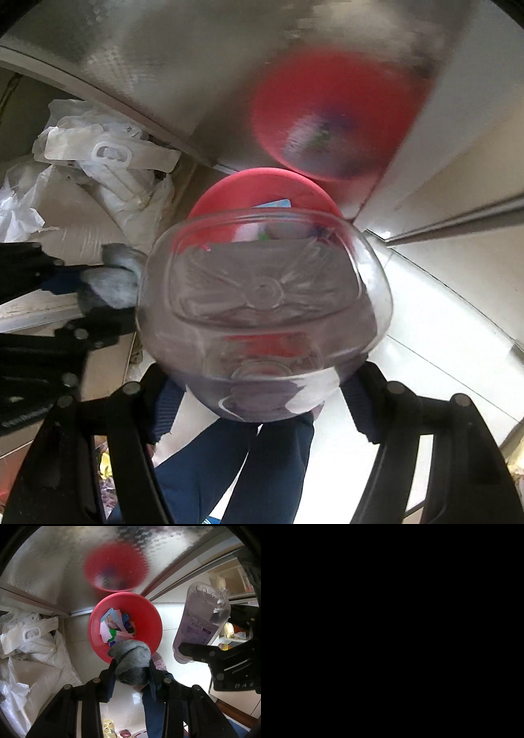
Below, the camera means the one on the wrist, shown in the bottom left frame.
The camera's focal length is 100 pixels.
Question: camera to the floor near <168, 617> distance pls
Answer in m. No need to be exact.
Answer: approximately 0.53 meters

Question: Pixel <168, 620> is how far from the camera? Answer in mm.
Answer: approximately 528 millimeters

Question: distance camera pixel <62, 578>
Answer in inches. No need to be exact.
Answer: approximately 4 inches

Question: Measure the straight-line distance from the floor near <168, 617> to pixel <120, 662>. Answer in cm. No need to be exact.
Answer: approximately 49 centimeters

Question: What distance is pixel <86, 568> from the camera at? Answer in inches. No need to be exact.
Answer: approximately 5 inches

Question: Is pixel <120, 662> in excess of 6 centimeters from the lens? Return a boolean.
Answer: true

